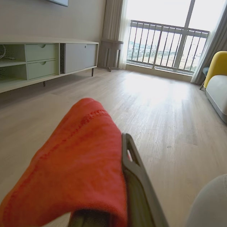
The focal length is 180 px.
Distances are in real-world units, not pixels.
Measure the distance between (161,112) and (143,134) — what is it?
0.541 metres

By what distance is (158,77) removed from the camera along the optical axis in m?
3.460

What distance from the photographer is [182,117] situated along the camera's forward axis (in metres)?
1.705

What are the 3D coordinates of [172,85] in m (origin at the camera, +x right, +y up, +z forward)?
(1.002, 0.482, 2.987)

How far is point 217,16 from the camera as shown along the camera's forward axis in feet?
10.148

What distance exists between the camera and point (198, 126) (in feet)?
5.109

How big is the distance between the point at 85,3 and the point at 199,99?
2219 millimetres

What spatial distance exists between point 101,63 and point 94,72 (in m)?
0.453

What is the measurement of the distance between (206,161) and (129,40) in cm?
327.9

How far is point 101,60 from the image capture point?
11.227 feet

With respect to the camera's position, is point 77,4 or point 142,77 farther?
point 142,77

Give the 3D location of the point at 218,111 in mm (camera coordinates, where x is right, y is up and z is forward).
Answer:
(1087, 14, 1794)

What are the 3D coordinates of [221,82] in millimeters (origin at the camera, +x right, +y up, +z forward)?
(1254, 363, 2018)

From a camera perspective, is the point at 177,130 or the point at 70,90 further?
the point at 70,90

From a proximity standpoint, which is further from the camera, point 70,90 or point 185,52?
point 185,52

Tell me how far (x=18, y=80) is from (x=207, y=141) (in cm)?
159.5

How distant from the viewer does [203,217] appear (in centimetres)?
43.8

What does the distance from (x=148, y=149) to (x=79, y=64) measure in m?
1.524

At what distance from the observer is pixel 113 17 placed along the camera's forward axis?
327.0 cm

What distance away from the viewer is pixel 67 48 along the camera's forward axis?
1874 mm

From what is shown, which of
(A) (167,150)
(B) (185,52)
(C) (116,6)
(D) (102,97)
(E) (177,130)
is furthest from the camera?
(B) (185,52)

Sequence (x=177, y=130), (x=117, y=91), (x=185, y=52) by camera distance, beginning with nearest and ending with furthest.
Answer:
(x=177, y=130)
(x=117, y=91)
(x=185, y=52)

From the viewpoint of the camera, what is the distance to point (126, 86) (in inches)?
99.01
